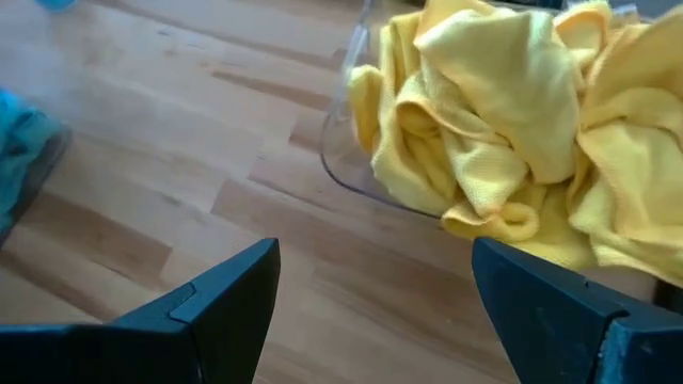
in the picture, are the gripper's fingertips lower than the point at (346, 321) No.
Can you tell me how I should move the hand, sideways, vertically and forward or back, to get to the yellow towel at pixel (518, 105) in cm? To land the fingertips on the yellow towel at pixel (518, 105), translate the gripper 9.1 cm to the right, 3.3 cm up and 11.5 cm forward.
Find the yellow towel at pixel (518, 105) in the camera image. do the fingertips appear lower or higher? The fingertips are lower in the camera image.
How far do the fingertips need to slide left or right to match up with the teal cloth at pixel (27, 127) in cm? To be in line with the teal cloth at pixel (27, 127), the fingertips should slide 32.7 cm to the left.
